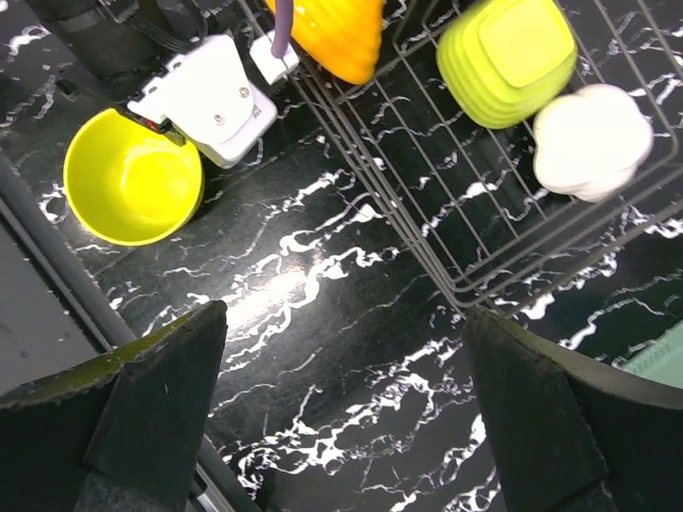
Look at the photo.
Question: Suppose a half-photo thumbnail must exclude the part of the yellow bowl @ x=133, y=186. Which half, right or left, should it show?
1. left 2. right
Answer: 2.

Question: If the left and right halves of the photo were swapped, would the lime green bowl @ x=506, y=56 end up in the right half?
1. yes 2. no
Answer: 2.

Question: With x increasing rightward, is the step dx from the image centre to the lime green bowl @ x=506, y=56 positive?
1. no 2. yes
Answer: 2.

